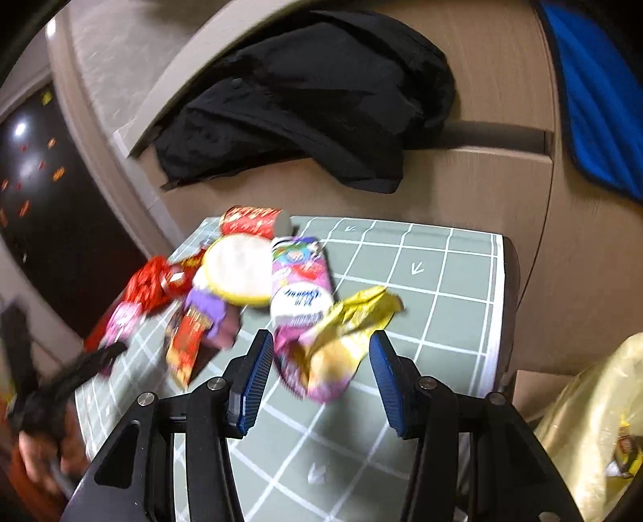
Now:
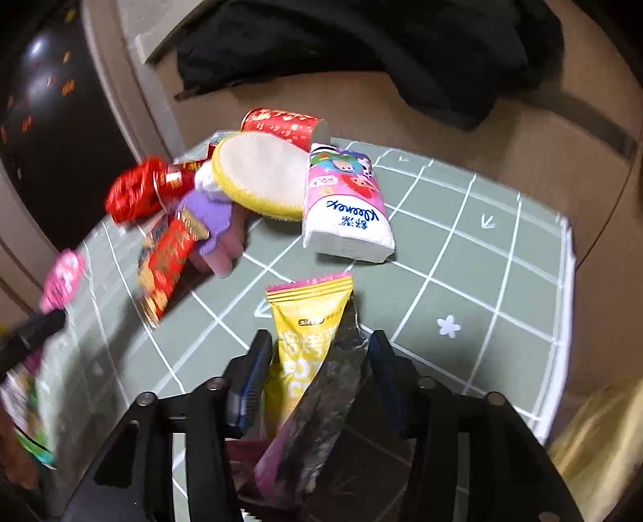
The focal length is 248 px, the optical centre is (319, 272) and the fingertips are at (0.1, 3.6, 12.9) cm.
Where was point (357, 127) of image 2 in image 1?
[311, 204]
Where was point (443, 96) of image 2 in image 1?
[367, 169]
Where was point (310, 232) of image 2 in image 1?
[274, 316]
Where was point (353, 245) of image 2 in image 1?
[303, 321]
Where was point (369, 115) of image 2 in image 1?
[319, 192]
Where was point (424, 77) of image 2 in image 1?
[347, 159]
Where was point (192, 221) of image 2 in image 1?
[198, 315]
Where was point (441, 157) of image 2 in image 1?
[382, 216]
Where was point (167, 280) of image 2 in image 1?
[189, 358]
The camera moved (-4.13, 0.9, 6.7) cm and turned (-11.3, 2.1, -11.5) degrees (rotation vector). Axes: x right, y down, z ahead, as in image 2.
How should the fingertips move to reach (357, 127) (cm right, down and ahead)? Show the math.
Match in image 1: (311, 204)
Lens distortion: too large to triangulate
Depth: about 25.8 cm
Right of the camera: about 4.5 cm
Down from the camera: about -17.5 cm
From the fingertips = (right, down, depth) - fingertips = (4.5, -17.5, 25.8) - (0.1, 3.6, 12.9) = (4.4, -21.1, 12.9) cm
Between the fingers? no
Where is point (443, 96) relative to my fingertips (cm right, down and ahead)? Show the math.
Match in image 1: (367, 169)
Lens distortion: too large to triangulate
Depth: about 15.4 cm
Right of the camera: about 10.7 cm
Down from the camera: about -15.2 cm
From the fingertips = (right, down, depth) - fingertips = (10.7, -15.2, 15.4) - (0.1, 3.6, 12.9) = (10.6, -18.8, 2.5) cm
Between the fingers? no
